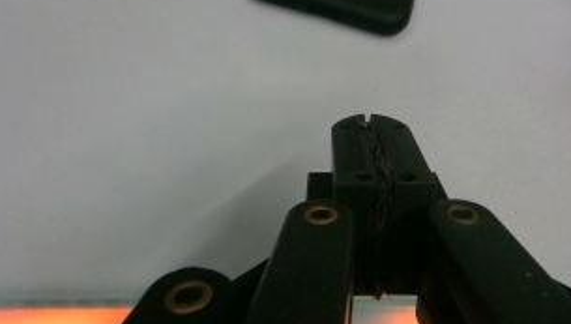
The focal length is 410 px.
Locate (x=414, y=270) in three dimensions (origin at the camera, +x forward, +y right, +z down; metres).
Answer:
(0.080, 0.026, 0.022)

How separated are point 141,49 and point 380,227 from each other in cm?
12.6

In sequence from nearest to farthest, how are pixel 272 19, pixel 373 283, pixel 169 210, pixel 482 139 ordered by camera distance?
pixel 373 283, pixel 169 210, pixel 482 139, pixel 272 19

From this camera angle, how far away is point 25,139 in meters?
0.14

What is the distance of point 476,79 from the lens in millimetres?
168

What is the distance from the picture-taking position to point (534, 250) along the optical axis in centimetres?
13.3

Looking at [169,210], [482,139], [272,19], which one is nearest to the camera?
[169,210]

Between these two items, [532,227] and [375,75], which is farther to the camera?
[375,75]

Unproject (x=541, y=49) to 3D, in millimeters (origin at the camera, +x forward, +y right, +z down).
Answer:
(180, 124, -54)

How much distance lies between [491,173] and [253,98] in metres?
0.09

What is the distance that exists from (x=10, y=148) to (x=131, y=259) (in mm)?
56

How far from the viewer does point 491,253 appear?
0.06 meters

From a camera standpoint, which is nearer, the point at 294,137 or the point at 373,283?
the point at 373,283

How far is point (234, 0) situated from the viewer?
0.18m

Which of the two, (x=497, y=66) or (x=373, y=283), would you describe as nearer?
(x=373, y=283)

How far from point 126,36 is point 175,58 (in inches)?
0.89

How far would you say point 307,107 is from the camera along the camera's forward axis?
0.508ft

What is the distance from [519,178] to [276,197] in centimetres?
9.2

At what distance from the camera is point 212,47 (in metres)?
0.17

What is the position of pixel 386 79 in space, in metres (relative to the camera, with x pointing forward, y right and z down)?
(0.164, 0.042, -0.034)

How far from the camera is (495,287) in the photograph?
2.14 inches

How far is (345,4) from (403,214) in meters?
0.12

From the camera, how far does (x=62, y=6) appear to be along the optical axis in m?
0.17
